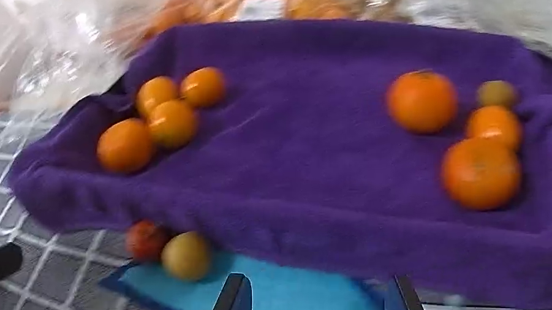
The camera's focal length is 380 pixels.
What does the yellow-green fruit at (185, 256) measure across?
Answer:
Around 2.6 centimetres, I'd say.
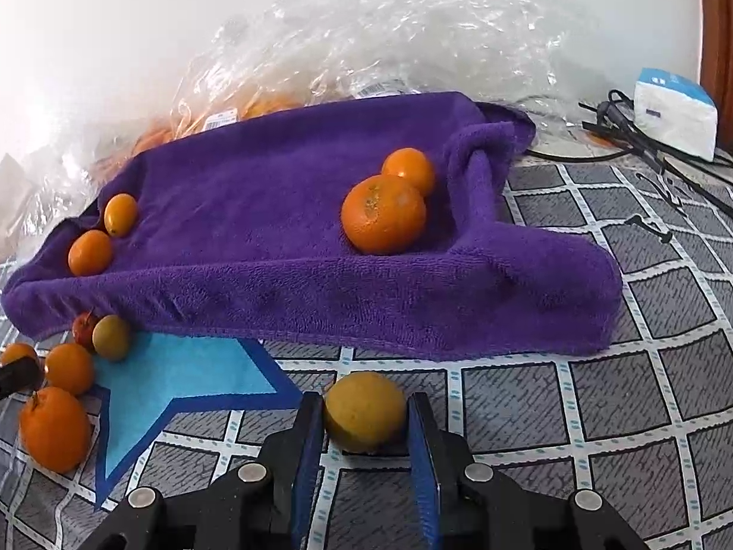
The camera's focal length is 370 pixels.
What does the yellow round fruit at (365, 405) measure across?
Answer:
Around 2.5 centimetres, I'd say.
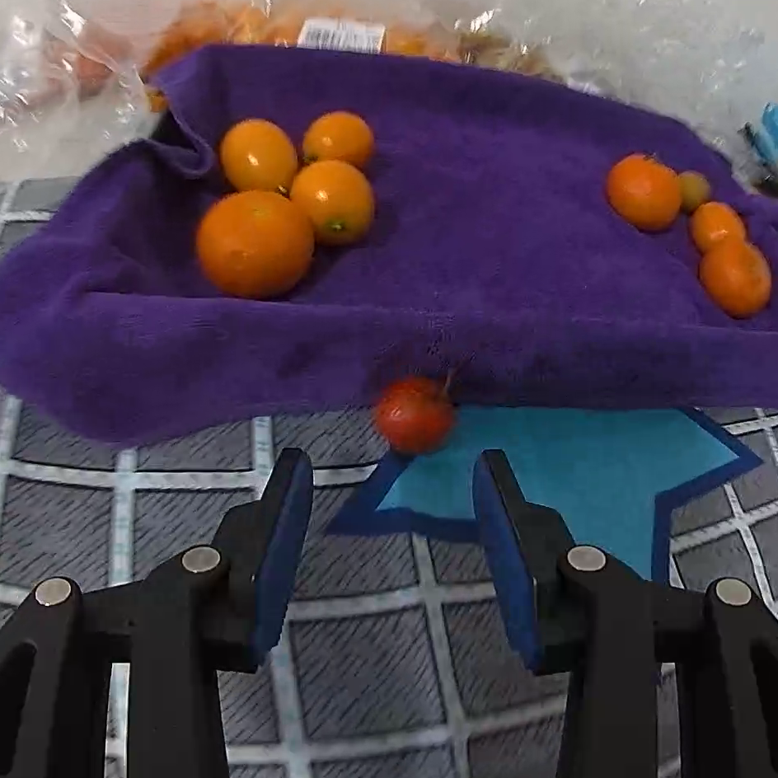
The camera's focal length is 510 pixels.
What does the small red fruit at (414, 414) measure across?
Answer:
Around 2.3 centimetres, I'd say.
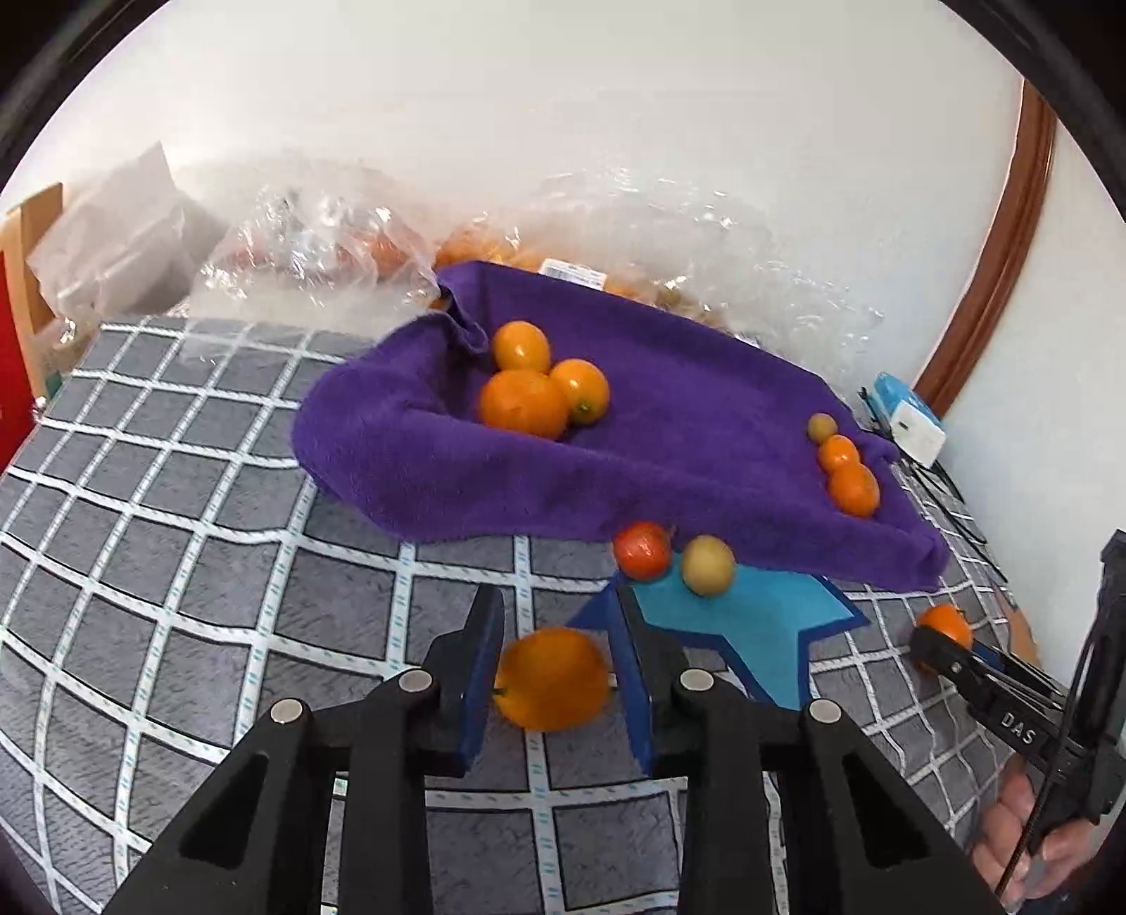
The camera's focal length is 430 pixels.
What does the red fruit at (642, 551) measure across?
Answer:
Around 2.3 centimetres, I'd say.
